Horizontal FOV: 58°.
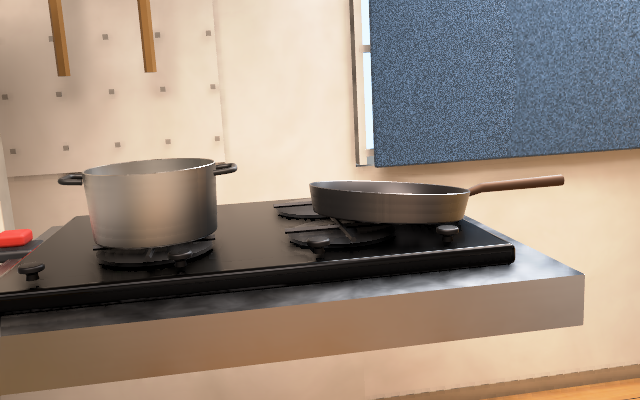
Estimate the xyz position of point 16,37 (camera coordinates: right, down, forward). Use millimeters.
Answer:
(-935, -500, 1793)

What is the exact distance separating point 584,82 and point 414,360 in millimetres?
1182

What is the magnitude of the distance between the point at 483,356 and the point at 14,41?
6.471ft

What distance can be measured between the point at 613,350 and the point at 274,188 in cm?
152.4

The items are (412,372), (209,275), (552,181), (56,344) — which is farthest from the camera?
(412,372)

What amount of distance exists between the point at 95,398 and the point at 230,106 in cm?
112.2

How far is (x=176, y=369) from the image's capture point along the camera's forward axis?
787mm

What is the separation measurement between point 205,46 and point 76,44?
397 mm

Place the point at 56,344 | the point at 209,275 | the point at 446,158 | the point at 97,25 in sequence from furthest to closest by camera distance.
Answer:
the point at 446,158
the point at 97,25
the point at 209,275
the point at 56,344

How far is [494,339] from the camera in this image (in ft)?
7.38

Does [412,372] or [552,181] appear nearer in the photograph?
[552,181]

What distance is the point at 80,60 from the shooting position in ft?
6.01

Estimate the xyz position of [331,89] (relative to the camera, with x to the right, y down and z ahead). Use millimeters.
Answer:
(39, -376, 1983)

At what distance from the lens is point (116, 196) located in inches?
35.45

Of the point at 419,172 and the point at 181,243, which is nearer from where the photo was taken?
the point at 181,243

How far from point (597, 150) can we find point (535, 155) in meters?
0.24

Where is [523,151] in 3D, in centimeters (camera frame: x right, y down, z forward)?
(71.8, -17.1, 205.4)

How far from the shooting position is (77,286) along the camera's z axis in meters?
0.82

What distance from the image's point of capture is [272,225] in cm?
113.2

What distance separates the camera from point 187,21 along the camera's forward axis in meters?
1.86

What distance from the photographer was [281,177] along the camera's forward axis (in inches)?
79.04

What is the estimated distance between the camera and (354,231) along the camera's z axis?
1007mm

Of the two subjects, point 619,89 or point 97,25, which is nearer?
point 97,25
